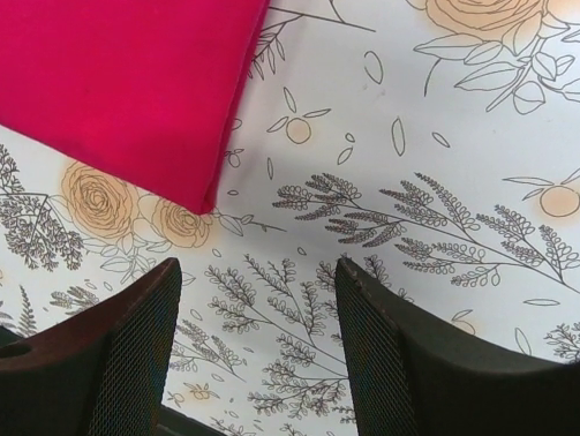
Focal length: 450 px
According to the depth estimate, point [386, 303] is 4.1 inches from the camera.
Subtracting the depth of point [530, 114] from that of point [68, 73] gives 1.0 inches.
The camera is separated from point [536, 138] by 5.7 inches.
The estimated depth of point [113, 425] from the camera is 3.2 inches.
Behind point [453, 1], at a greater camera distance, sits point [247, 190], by 1.6 inches.
